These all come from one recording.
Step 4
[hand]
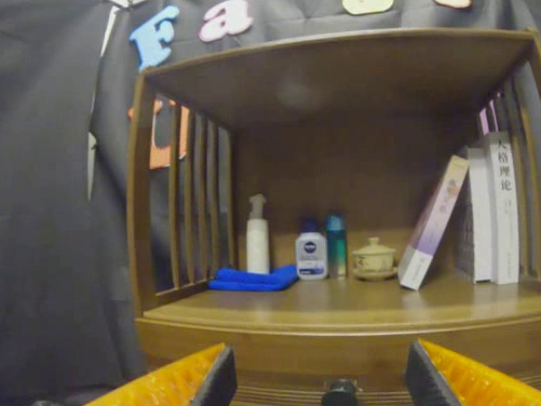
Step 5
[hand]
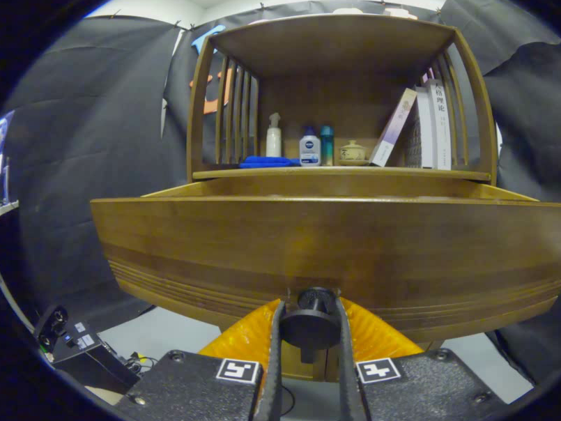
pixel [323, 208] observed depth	14.5 cm.
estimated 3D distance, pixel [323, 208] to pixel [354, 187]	20.4 cm.
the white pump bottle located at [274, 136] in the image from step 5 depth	64.2 cm.
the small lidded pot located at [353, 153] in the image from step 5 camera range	55.1 cm.
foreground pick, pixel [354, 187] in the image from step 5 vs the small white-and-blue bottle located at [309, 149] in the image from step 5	Pixel [354, 187] in the image from step 5.
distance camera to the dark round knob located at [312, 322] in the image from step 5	10.6 cm.
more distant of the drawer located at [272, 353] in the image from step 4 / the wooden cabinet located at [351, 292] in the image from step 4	The wooden cabinet.
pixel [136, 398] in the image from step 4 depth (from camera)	9.2 cm.
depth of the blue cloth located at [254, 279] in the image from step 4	57.6 cm.
